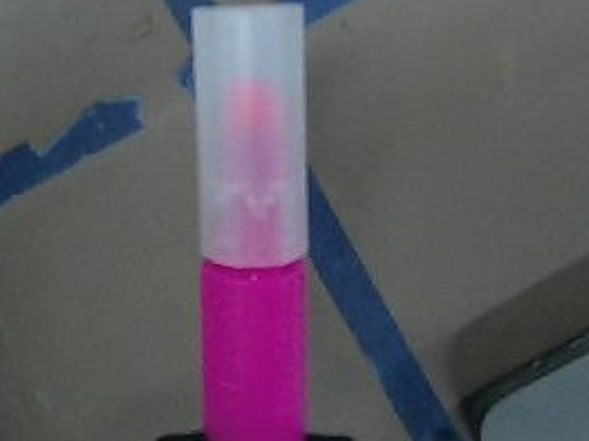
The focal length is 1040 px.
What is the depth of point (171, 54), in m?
0.222
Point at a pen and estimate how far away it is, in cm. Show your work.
Position in the image: (245, 45)
Edge pixels: (202, 333), (305, 332)
Span in the image = sqrt((305 - 202)^2 + (333 - 332)^2) = 103 px
True span ≈ 1.5 cm
Distance from the camera = focal length * true span / span in the image = 1040 * 1.5 / 103 = 15.1 cm
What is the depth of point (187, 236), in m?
0.227
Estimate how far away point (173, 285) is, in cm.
22.9
